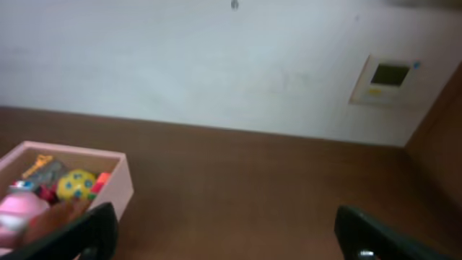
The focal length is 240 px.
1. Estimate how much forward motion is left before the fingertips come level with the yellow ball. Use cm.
About 25.3 cm along the axis.
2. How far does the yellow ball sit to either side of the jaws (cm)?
Just about 26.6 cm left.
